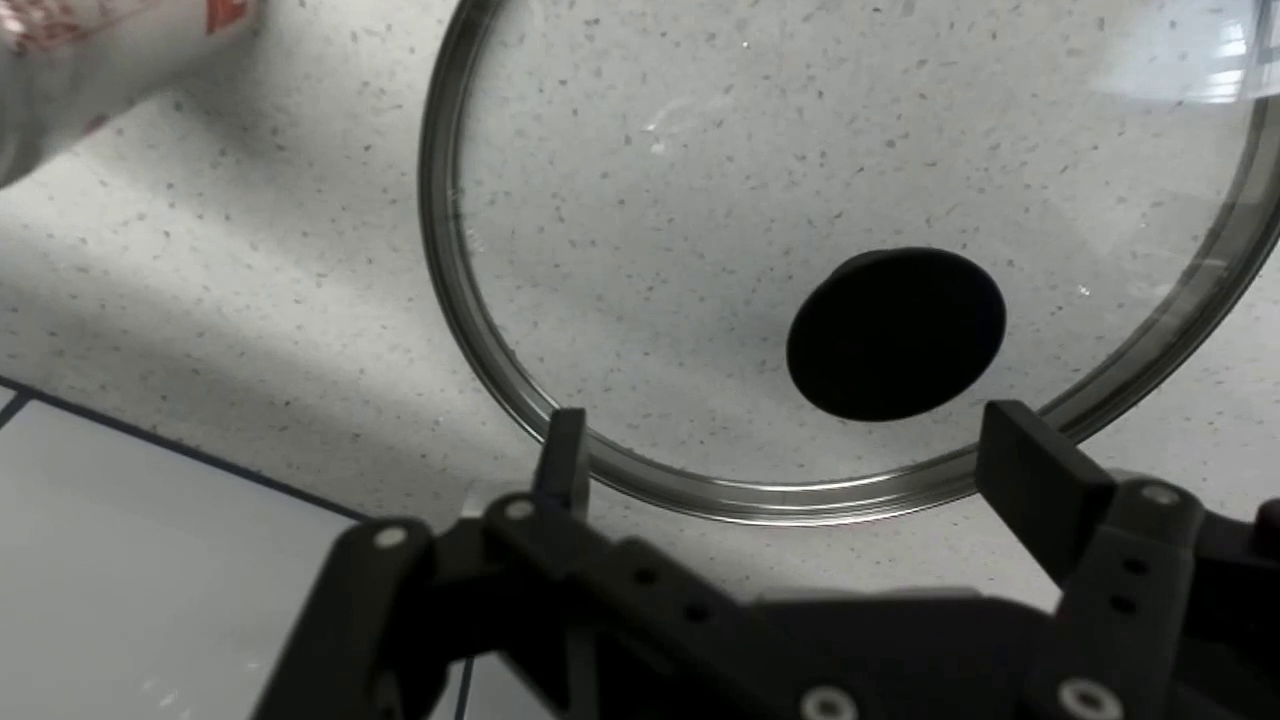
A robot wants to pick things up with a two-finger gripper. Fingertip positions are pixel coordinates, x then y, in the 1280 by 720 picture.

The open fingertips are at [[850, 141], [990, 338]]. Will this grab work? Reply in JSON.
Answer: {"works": true}

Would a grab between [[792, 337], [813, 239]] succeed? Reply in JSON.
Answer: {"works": false, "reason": "too_narrow"}

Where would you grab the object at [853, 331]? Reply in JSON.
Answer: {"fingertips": [[746, 339], [1002, 224]]}

